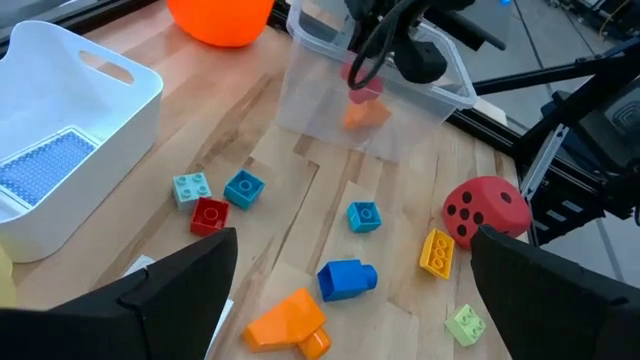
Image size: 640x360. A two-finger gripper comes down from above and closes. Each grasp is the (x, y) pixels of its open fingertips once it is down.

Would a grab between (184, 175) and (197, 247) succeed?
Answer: Yes

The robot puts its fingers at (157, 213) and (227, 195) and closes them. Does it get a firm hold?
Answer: No

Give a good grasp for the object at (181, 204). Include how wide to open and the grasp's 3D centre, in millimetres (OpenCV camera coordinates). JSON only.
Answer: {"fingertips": [[172, 219], [232, 211]], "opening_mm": 59, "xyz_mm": [-123, 33, 335]}

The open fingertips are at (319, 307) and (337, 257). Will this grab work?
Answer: Yes

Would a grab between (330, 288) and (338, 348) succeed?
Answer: No

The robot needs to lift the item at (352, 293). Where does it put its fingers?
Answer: [[319, 257], [363, 305]]

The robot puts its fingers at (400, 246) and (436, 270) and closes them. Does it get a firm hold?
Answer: No

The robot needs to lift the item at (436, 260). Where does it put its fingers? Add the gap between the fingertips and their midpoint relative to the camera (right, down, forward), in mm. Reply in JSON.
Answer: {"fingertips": [[407, 234], [459, 269]], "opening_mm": 83, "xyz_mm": [146, 90, 426]}

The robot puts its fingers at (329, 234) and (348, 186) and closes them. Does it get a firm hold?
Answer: No

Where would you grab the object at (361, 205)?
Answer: [[348, 245], [366, 196]]

